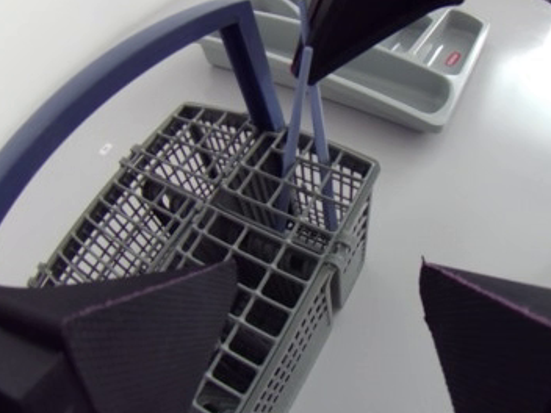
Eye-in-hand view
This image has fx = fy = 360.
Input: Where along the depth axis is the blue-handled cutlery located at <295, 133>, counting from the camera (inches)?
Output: 7.3 inches
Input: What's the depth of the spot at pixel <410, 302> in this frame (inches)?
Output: 10.0 inches
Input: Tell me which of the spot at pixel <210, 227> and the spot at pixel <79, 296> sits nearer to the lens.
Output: the spot at pixel <79, 296>
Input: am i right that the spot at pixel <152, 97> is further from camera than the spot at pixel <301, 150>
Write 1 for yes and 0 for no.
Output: 1
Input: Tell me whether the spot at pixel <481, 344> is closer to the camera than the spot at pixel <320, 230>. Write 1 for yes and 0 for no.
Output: 1
